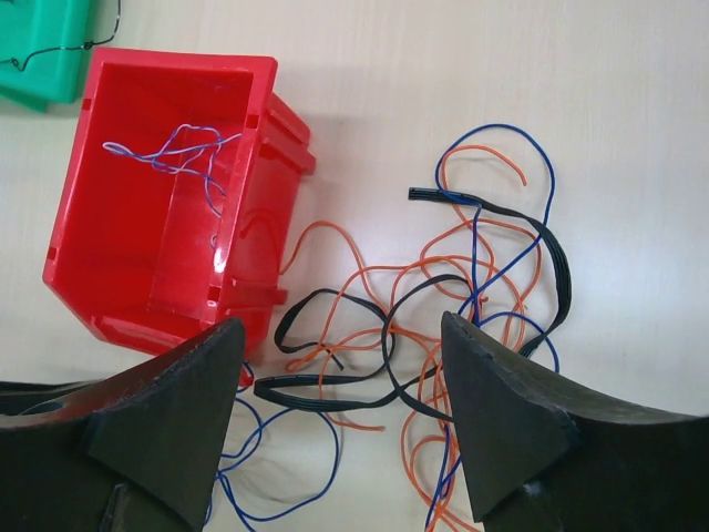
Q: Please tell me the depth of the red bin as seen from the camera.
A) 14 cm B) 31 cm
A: B)
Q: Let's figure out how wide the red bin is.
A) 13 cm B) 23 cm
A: A)
